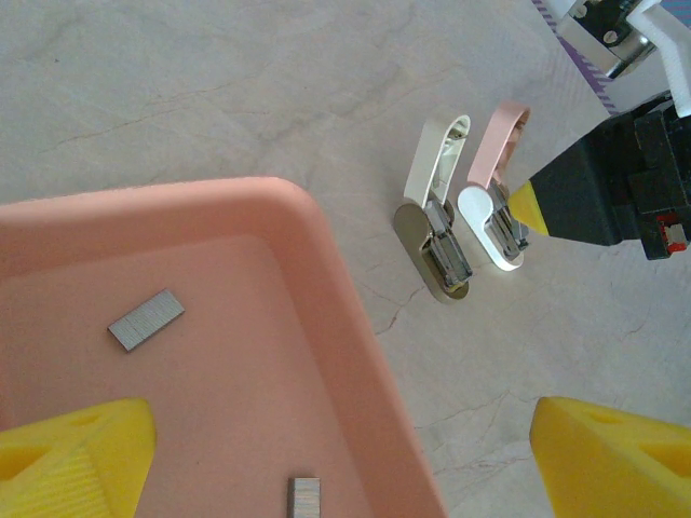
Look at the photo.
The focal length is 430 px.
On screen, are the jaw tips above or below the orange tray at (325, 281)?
below
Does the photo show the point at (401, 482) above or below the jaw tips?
below
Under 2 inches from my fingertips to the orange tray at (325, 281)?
nope
